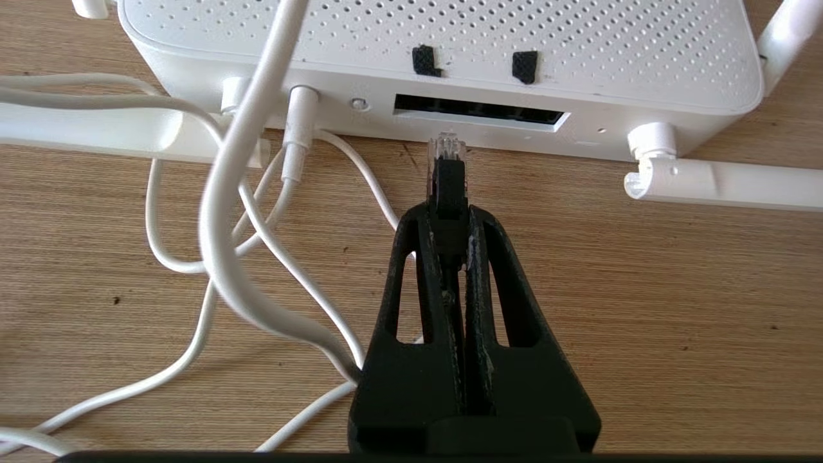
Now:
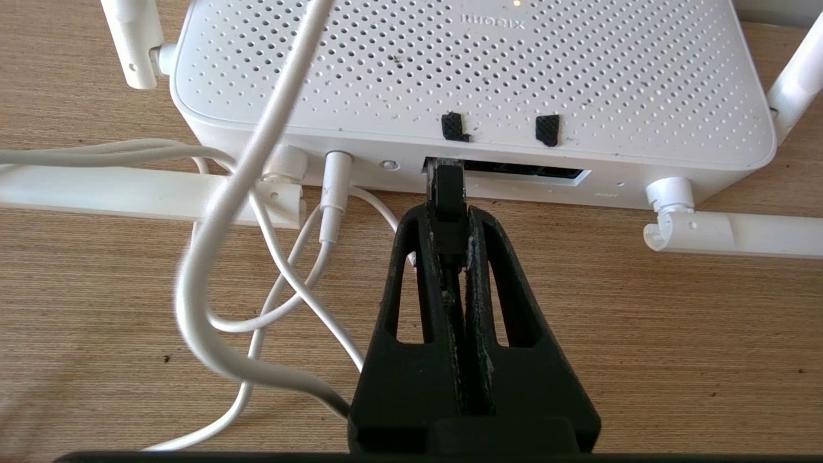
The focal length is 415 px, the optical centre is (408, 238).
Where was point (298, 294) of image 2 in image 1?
[258, 238]
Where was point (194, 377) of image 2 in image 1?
[145, 320]
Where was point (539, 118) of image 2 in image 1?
[516, 54]
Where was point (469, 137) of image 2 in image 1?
[441, 72]
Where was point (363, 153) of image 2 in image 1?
[330, 89]
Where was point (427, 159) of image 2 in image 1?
[397, 97]
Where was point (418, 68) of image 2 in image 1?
[389, 1]
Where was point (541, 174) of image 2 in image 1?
[519, 119]
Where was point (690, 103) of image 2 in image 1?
[676, 44]
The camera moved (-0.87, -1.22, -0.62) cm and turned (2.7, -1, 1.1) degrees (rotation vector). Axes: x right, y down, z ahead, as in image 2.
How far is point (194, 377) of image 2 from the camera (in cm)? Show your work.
In image 1: (145, 320)
Lens distortion: small
Without the rotation = (145, 320) rotated by (-2.7, 1, -1.1) degrees = (154, 345)
Parallax in x = 154 - 194 = -40 px
Pixels from centre = 154 - 408 = -254 px
Depth = (focal length · move right - pixels from centre · move ahead) / parallax = (415 · (-0.87) - (-254) · (-0.62)) / (-40) = (-361.05 - 157.48) / (-40) = -518.53 / (-40) = 13.0 cm
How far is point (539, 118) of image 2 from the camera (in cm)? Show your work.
In image 1: (516, 54)
Lens distortion: small
Without the rotation = (516, 54) rotated by (-2.7, 1, -1.1) degrees = (518, 74)
Parallax in y = 74 - 118 = -44 px
Pixels from centre = 74 - 238 = -164 px
Depth = (focal length · move down - pixels from centre · move ahead) / parallax = (415 · (-1.22) - (-164) · (-0.62)) / (-44) = (-506.3 - 101.68) / (-44) = -607.98 / (-44) = 13.8 cm
